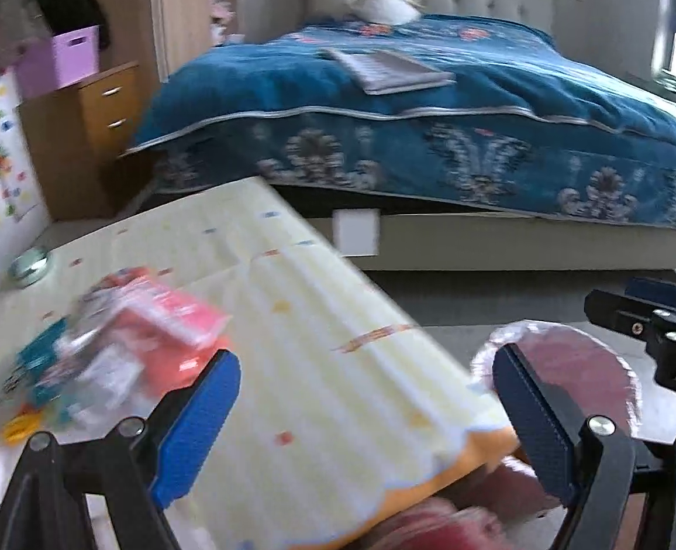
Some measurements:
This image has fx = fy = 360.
Q1. Give the depth of the spot at [304, 485] relative to the camera. Answer in millimetres.
A1. 192

Q2. From the camera, how far is the spot at [564, 179] in millimetres?
A2. 568

Q3. the depth at the spot at [245, 499] in millimetres?
A3. 183

Q4. the camera and the spot at [304, 16] less than 1000mm apart? Write 1 for yes and 0 for no.
A4. 0

Q5. How far is the spot at [520, 404] located from the spot at [444, 346] in millimetres?
A5. 721

